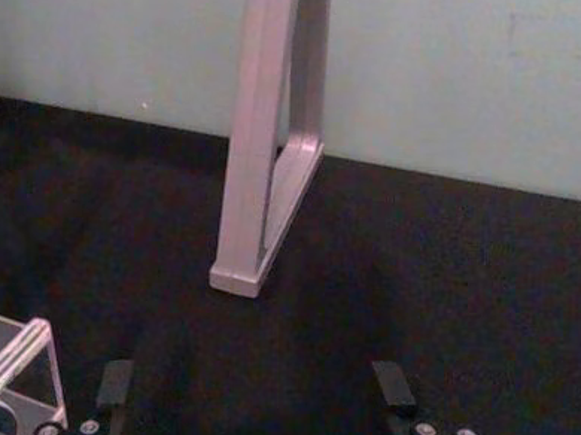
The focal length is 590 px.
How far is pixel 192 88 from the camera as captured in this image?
0.445 metres

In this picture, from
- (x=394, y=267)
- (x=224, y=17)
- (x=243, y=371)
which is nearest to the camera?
(x=243, y=371)

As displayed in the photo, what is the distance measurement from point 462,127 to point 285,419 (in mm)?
250

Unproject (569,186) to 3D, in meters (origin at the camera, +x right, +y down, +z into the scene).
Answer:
(0.185, -0.021, 0.411)

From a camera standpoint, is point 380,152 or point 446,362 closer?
point 446,362

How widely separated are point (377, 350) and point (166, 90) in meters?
0.274

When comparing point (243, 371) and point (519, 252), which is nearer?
point (243, 371)

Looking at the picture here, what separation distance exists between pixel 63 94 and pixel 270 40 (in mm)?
283

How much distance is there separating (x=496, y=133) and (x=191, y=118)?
0.223 m

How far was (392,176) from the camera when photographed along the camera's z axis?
16.34 inches

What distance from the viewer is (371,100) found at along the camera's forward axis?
16.29 inches

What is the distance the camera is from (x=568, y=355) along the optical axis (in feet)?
0.933

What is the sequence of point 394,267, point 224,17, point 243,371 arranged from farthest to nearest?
point 224,17 → point 394,267 → point 243,371

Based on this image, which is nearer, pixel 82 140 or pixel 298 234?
pixel 298 234

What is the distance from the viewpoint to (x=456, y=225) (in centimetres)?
36.9

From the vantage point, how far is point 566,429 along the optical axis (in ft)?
0.818

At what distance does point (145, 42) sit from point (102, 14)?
0.040 meters

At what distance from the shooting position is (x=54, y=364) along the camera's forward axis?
0.616 ft

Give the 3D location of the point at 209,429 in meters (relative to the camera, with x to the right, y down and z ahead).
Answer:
(-0.032, 0.084, 0.232)

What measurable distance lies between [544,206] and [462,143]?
0.065 metres

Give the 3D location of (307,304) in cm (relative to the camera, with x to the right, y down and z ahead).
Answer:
(0.8, 4.3, 29.7)

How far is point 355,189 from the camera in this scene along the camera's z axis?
395 millimetres

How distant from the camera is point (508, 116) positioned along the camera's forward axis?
0.399 m
